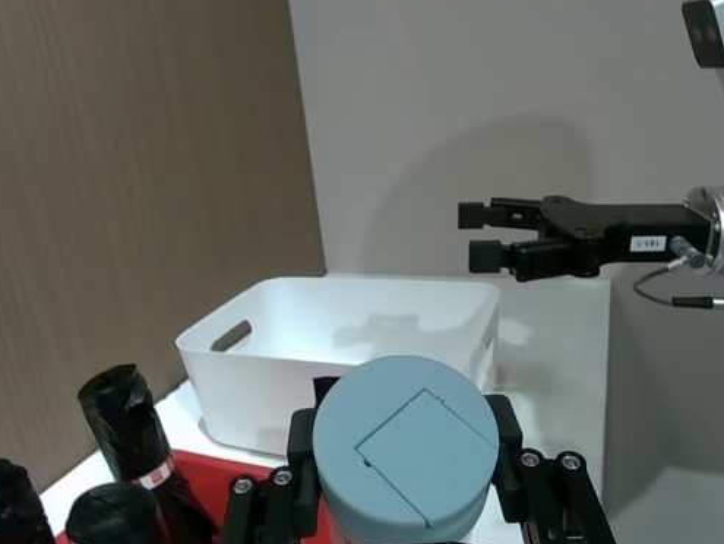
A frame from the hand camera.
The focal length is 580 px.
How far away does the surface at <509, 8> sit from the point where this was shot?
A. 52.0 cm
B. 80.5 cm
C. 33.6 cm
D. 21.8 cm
B. 80.5 cm
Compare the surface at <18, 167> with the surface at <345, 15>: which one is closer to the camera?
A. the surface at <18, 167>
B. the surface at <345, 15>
A. the surface at <18, 167>
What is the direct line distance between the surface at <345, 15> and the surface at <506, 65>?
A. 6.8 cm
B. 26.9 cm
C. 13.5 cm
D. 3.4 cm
B. 26.9 cm
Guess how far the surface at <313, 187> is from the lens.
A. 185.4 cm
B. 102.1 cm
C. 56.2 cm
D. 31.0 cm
B. 102.1 cm
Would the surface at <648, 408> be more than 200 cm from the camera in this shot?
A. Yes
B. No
B. No
